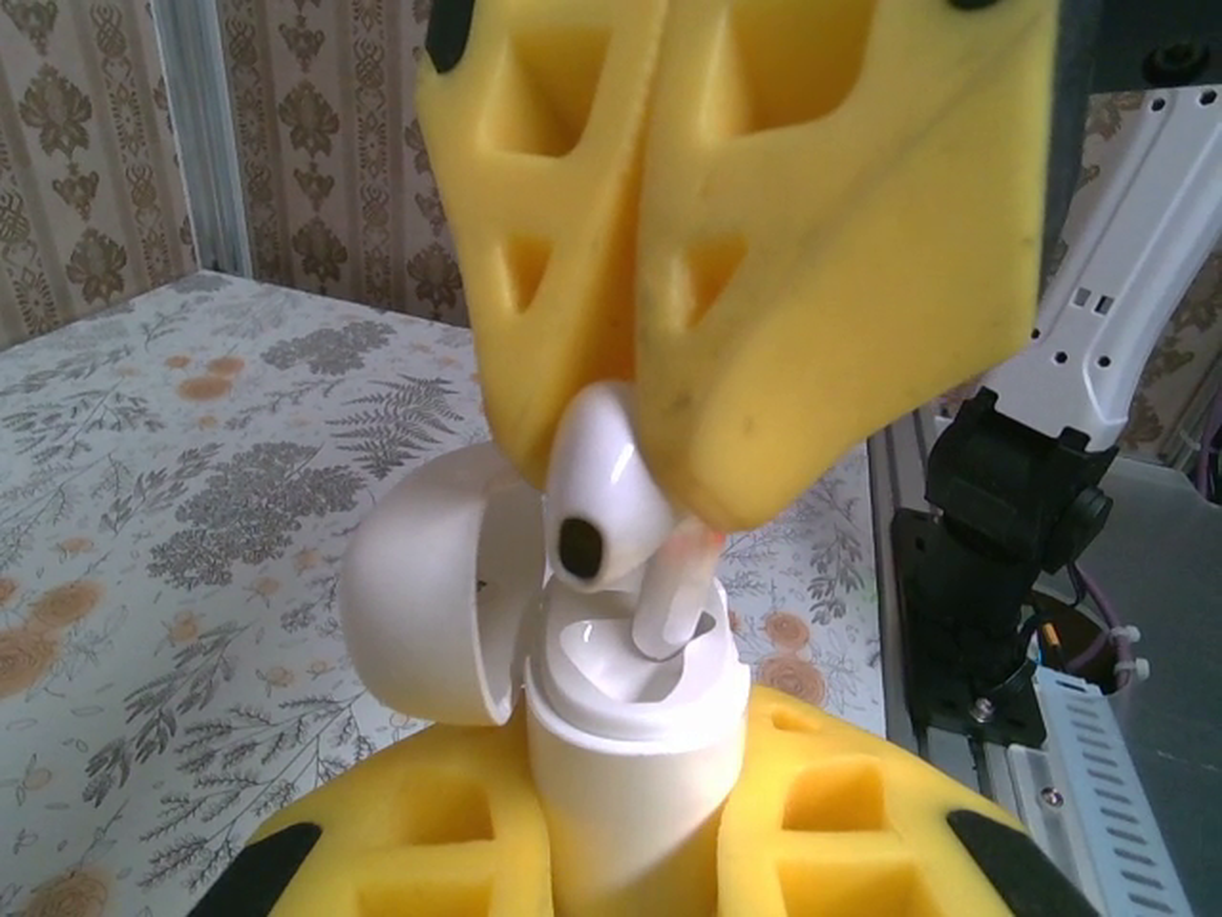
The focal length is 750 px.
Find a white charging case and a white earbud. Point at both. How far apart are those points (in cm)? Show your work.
White charging case: pixel (631, 755), depth ~ 5.9 cm
White earbud: pixel (608, 488), depth ~ 5.3 cm
Gap in the image plane ~ 2.1 cm
Depth gap = 5.9 - 5.3 = 0.6 cm
Total distance = sqrt(gap in the image plane**2 + depth gap**2) = sqrt(2.1**2 + 0.6**2) = 2.2 cm
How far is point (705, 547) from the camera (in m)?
0.066
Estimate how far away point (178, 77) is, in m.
0.734
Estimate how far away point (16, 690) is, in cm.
34.7
